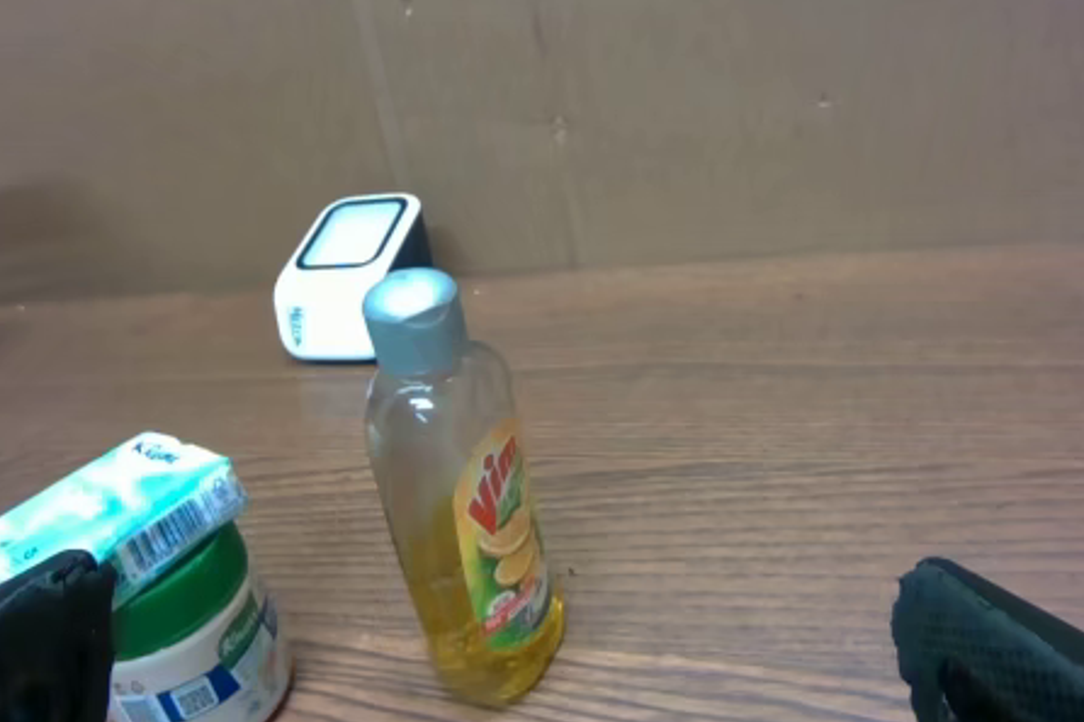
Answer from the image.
**Question:** Give your best guess for how wide the bottle seen at (445, 455) is. Answer in centimetres.
**Answer:** About 4.9 cm.

